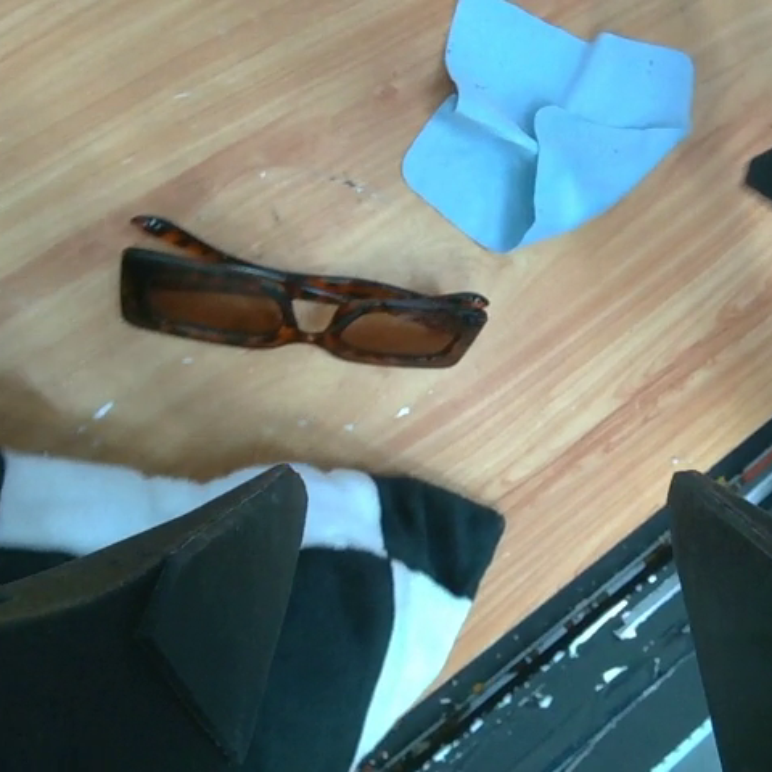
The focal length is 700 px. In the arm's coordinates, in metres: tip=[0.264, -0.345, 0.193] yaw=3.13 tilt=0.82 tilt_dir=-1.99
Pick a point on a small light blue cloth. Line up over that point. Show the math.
Small light blue cloth: at (565, 116)
Going straight down, the gripper lands at: (338, 382)
Error right in the picture ≈ 0.107 m
Error up in the picture ≈ 0.124 m
Picture right, in the arm's axes = (cos(yaw), sin(yaw)) = (cos(3.13), sin(3.13)) = (-1.000, 0.012)
Picture up, in the arm's axes = (-sin(yaw), cos(yaw)) = (-0.012, -1.000)
Move = error right × picture right + error up × picture up = 0.107 × (-1.000, 0.012) + 0.124 × (-0.012, -1.000) = (-0.108, -0.123) m
Target = tip + move = (0.264, -0.345) + (-0.108, -0.123) = (0.156, -0.468) m
Distance to move = √((-0.108)² + (-0.123)²) = 0.164 m
Already lined up (within 0.02 m)? 0.164 ≥ 0.02, so no
